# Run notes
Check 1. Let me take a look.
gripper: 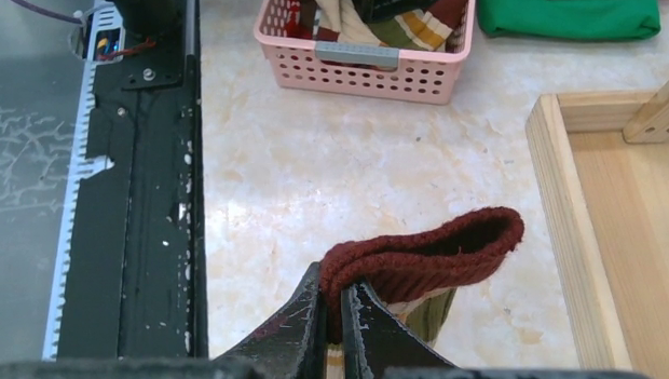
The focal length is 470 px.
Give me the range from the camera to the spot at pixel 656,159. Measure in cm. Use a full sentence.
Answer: The camera sees the spot at pixel 656,159 at a depth of 46 cm.
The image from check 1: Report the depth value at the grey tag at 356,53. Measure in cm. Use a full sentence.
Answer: From the lens, the grey tag at 356,53 is about 44 cm away.
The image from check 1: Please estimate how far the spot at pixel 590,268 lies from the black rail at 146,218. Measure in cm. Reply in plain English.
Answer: Straight-line distance, the spot at pixel 590,268 to the black rail at 146,218: 41 cm.
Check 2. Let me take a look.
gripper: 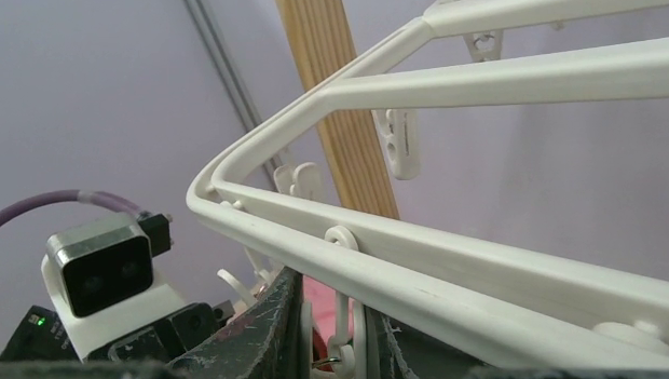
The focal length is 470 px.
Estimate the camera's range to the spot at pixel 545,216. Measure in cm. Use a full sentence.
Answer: By my estimate, the spot at pixel 545,216 is 60 cm from the camera.
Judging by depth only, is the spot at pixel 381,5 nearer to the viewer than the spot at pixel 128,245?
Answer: no
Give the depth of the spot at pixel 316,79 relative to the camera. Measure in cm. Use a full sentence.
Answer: The z-distance from the camera to the spot at pixel 316,79 is 34 cm.
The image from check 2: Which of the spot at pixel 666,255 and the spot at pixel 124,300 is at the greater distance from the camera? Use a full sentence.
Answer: Between the spot at pixel 666,255 and the spot at pixel 124,300, the more distant from the lens is the spot at pixel 666,255.
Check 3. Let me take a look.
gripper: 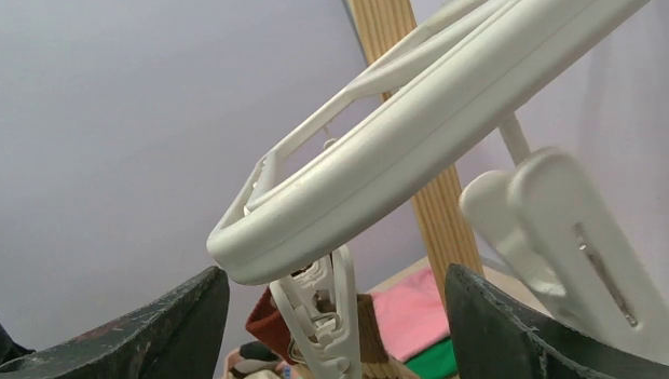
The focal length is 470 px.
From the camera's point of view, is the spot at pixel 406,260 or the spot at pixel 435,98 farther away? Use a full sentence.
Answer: Seen from the camera, of the spot at pixel 435,98 and the spot at pixel 406,260 the further one is the spot at pixel 406,260.
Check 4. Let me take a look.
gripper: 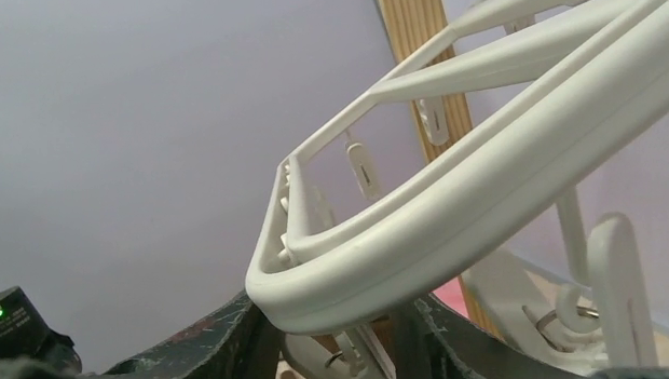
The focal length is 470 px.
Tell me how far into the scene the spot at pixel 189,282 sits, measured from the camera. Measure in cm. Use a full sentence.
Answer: In this image, the depth of the spot at pixel 189,282 is roughly 93 cm.
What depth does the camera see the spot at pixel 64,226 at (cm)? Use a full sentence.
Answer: The spot at pixel 64,226 is at a depth of 86 cm.
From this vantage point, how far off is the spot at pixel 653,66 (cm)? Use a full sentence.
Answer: The estimated depth of the spot at pixel 653,66 from the camera is 8 cm.
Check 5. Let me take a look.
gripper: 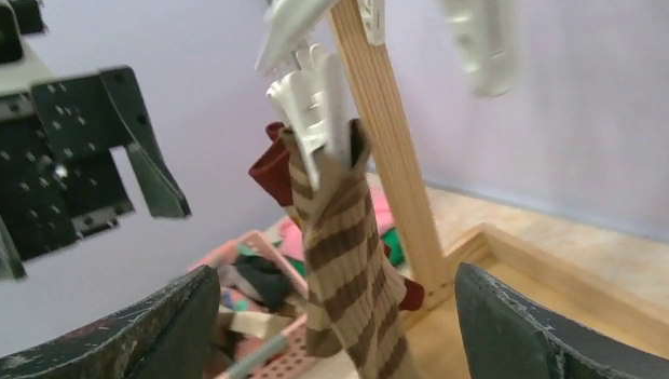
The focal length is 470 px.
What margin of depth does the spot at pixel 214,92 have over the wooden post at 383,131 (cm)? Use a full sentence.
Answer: Relative to the wooden post at 383,131, the spot at pixel 214,92 is further back by 43 cm.
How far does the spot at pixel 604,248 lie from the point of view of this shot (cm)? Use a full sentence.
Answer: Looking through the camera, the spot at pixel 604,248 is about 59 cm away.
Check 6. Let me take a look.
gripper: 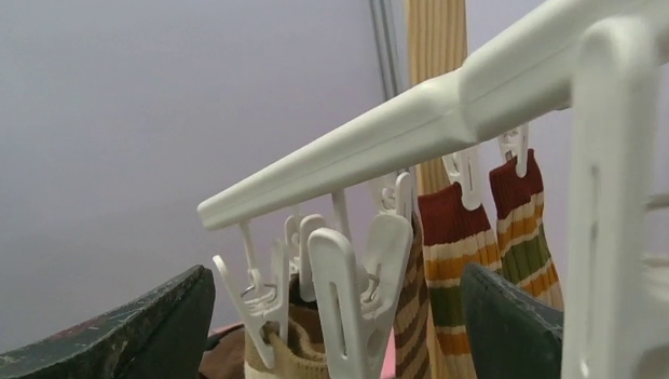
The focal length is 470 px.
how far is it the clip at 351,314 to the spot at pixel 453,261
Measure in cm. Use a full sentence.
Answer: Measured point to point, the clip at 351,314 and the spot at pixel 453,261 are 24 cm apart.
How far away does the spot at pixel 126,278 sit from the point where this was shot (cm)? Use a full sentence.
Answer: The estimated depth of the spot at pixel 126,278 from the camera is 85 cm.
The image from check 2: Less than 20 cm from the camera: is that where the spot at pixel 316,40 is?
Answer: no
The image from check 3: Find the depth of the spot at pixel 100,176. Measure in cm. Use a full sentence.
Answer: From where the picture was taken, the spot at pixel 100,176 is about 85 cm away.
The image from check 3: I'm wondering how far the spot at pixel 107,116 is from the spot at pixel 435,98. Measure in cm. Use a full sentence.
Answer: As the crow flies, the spot at pixel 435,98 to the spot at pixel 107,116 is 89 cm.
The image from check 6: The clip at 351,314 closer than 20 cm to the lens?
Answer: yes
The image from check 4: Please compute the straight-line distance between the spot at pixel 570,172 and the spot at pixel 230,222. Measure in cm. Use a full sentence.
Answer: The segment joining the spot at pixel 570,172 and the spot at pixel 230,222 has a length of 88 cm.
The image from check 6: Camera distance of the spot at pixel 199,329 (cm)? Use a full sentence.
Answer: The picture puts the spot at pixel 199,329 at a depth of 13 cm.
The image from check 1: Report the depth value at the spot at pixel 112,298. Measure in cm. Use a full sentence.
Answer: The distance between the camera and the spot at pixel 112,298 comes out to 43 cm.
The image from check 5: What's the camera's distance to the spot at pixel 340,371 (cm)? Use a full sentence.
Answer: The z-distance from the camera to the spot at pixel 340,371 is 60 cm.
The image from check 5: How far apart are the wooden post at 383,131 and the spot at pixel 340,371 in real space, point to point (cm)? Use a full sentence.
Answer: The distance separating the wooden post at 383,131 and the spot at pixel 340,371 is roughly 32 cm.
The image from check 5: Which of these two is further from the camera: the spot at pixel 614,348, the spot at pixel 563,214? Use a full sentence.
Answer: Of the spot at pixel 614,348 and the spot at pixel 563,214, the one farther from the camera is the spot at pixel 563,214.
